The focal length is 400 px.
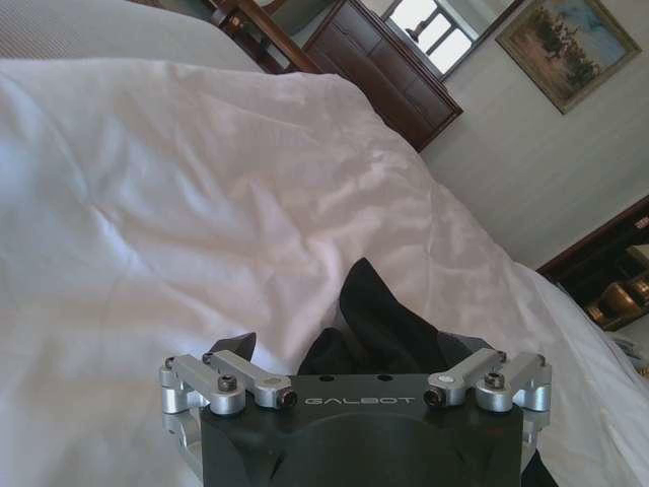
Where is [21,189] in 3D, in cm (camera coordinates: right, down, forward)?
(-17.4, -3.4, 22.7)

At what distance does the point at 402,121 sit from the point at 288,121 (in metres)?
2.34

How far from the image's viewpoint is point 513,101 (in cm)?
301.4

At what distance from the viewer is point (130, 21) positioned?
0.93 metres

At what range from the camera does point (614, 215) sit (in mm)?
3172

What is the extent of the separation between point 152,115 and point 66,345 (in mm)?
211

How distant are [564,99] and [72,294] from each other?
3.49 meters

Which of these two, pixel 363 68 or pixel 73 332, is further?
pixel 363 68

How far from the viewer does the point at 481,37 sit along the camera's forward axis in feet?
9.41

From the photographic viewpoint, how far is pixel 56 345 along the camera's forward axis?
20.7 cm

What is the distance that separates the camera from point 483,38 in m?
2.87

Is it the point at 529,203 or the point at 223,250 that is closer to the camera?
the point at 223,250

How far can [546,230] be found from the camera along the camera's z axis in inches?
131.04

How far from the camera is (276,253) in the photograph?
40.0cm

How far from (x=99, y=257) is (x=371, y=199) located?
52.4 cm

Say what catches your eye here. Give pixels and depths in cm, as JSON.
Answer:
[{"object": "black fabric", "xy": [380, 326], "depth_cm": 35.1}]

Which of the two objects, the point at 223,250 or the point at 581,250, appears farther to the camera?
the point at 581,250

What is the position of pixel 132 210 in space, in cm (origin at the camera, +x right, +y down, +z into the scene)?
(-14.3, -2.8, 29.4)
